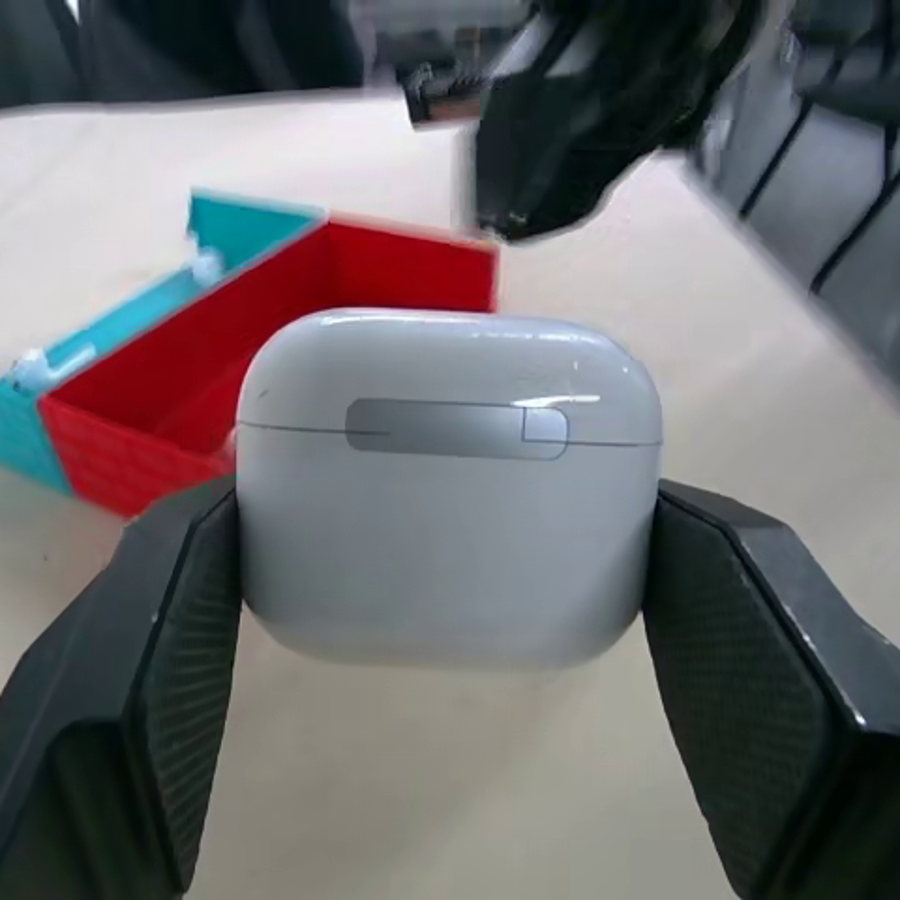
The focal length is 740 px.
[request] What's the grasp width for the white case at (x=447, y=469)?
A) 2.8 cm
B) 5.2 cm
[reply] B) 5.2 cm
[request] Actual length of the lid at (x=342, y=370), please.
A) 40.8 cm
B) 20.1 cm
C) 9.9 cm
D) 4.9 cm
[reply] D) 4.9 cm
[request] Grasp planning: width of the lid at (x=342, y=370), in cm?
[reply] 1.5 cm
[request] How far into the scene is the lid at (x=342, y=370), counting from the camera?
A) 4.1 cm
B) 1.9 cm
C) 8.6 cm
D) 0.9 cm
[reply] C) 8.6 cm
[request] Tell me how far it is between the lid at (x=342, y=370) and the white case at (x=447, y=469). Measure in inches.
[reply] 0.7 in
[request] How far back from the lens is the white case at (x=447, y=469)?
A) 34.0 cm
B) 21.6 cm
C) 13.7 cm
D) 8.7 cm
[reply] D) 8.7 cm
